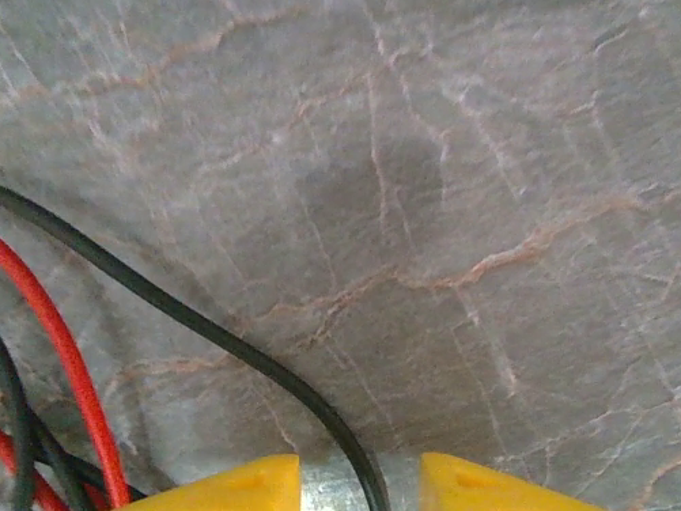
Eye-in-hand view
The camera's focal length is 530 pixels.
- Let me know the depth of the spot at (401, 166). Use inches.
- Around 3.8 in.
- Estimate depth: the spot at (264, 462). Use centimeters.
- The camera is 8.4 cm from the spot at (264, 462).
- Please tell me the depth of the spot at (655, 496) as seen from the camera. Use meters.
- I'd estimate 0.103 m.
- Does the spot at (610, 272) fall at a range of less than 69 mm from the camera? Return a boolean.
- False
